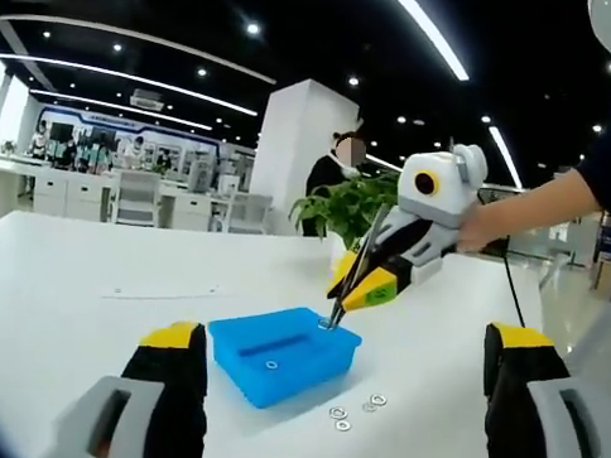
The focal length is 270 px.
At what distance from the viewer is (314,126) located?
3.448 m

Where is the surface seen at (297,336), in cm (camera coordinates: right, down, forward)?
(-1.7, 17.0, 40.1)

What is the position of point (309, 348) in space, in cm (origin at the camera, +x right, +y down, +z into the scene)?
(0.2, 18.0, 37.3)

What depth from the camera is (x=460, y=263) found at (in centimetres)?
130.0

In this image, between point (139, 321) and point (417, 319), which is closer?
point (139, 321)

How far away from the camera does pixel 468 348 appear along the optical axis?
0.385 metres

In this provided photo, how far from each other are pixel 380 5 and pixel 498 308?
107.31 inches

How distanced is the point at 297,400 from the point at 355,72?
3.809 meters

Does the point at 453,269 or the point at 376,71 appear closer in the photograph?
the point at 453,269

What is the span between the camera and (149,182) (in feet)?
7.186

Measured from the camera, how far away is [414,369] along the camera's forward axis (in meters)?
0.334

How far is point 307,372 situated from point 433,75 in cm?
366.8

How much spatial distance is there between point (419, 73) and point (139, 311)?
369.2 centimetres

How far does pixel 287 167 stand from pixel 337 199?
107.56 inches

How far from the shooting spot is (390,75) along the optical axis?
302.8 cm

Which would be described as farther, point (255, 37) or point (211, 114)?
point (211, 114)

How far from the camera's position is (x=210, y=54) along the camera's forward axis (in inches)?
123.55

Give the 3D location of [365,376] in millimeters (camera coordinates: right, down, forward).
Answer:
(74, 203, 317)

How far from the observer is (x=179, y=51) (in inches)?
123.84

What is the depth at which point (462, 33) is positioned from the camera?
1792 millimetres

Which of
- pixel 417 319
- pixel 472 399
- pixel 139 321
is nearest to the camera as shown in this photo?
pixel 472 399

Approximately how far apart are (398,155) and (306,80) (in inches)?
105.93

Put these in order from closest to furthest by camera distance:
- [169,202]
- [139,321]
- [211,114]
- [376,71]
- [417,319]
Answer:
[139,321]
[417,319]
[169,202]
[376,71]
[211,114]
